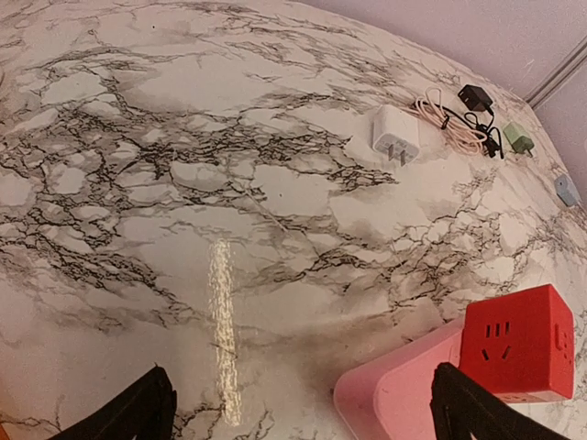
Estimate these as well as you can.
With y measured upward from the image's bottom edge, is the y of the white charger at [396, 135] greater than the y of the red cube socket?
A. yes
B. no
A
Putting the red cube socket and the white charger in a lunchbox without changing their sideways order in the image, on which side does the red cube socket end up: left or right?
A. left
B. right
B
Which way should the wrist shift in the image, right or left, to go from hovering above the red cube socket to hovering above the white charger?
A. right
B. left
B
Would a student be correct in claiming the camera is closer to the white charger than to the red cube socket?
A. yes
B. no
B
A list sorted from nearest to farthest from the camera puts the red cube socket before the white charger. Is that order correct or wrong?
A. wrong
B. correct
B
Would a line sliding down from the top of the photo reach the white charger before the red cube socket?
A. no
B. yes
B
